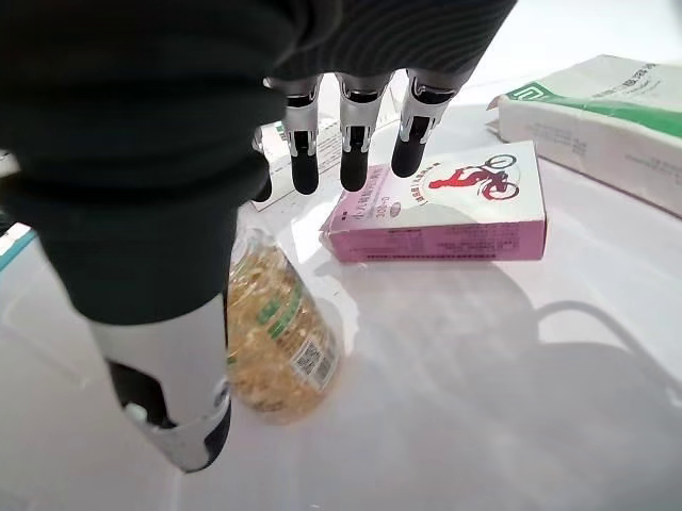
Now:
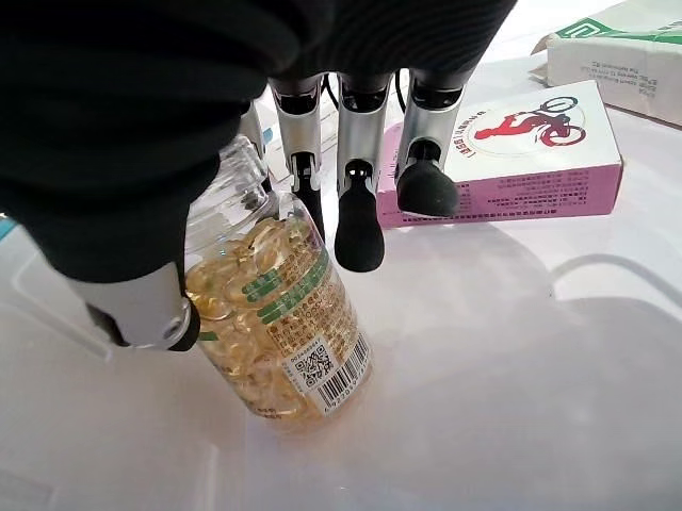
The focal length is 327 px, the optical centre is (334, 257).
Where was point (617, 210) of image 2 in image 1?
[547, 256]
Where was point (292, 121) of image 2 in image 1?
moved
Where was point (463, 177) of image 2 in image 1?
[416, 222]
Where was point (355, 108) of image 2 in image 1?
moved
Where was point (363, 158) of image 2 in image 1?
moved
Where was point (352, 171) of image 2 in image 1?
moved
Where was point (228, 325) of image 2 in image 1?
moved
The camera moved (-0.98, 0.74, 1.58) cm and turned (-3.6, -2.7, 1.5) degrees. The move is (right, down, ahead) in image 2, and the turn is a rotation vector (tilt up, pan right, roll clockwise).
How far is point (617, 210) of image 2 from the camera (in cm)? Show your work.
Match in image 1: (547, 256)
Lens distortion: small
Corrected for the turn = (547, 256) rotated by (3.6, 2.7, -1.5) degrees = (570, 229)
Shift in x = 570 − 617 = -47 px
Pixels from centre = 570 − 334 = 236 px
Depth = (focal length × move right − pixels from centre × move ahead) / shift = (327 × (-0.98) − 236 × 1.58) / (-47) = (-320.46 − 372.88) / (-47) = -693.34 / (-47) = 14.8 cm
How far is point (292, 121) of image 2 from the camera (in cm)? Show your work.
Match in image 1: it moved, so can't triangulate
Estimated depth ≈ 12.6 cm
